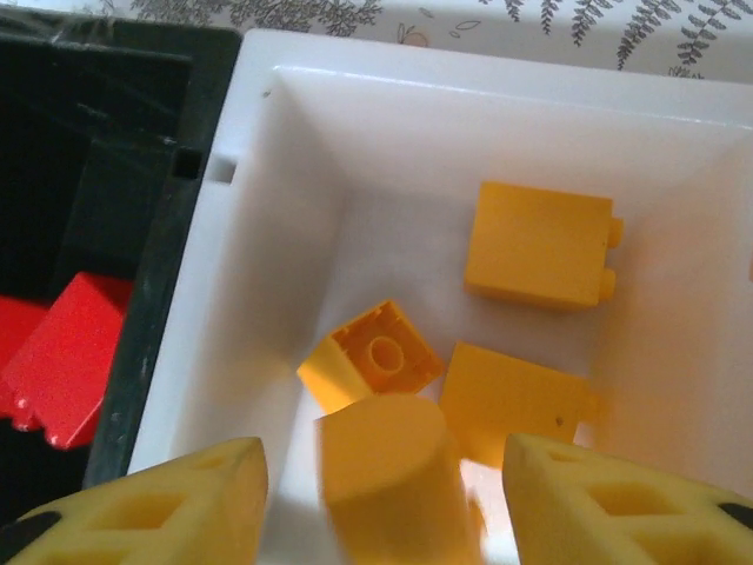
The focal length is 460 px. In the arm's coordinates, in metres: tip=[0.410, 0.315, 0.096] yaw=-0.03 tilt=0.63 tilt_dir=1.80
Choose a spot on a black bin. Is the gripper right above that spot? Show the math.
Black bin: at (118, 178)
Spot straight below the gripper: (385, 457)
Offset right in the image: about -0.127 m
Offset up in the image: about 0.098 m
Image right, in the arm's axes = (cos(yaw), sin(yaw)) = (cos(-0.03), sin(-0.03)) = (1.000, -0.030)
Image up, in the arm's axes = (-sin(yaw), cos(yaw)) = (0.030, 1.000)
Move = offset right * image right + offset up * image up = -0.127 * (1.000, -0.030) + 0.098 * (0.030, 1.000) = (-0.124, 0.102) m
New position = tip + move = (0.410, 0.315) + (-0.124, 0.102) = (0.286, 0.417) m
Distance to move = sqrt((-0.124)^2 + 0.102^2) = 0.161 m
Lined up (within 0.02 m)? 0.161 >= 0.02, so no
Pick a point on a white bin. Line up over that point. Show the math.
White bin: at (294, 178)
Spot straight below the gripper: (385, 457)
Offset right in the image: about -0.027 m
Offset up in the image: about 0.068 m
Image right, in the arm's axes = (cos(yaw), sin(yaw)) = (cos(-0.03), sin(-0.03)) = (1.000, -0.030)
Image up, in the arm's axes = (-sin(yaw), cos(yaw)) = (0.030, 1.000)
Move = offset right * image right + offset up * image up = -0.027 * (1.000, -0.030) + 0.068 * (0.030, 1.000) = (-0.025, 0.069) m
New position = tip + move = (0.410, 0.315) + (-0.025, 0.069) = (0.385, 0.384) m
Distance to move = sqrt((-0.025)^2 + 0.069^2) = 0.073 m
Already lined up (within 0.02 m)? 0.073 >= 0.02, so no
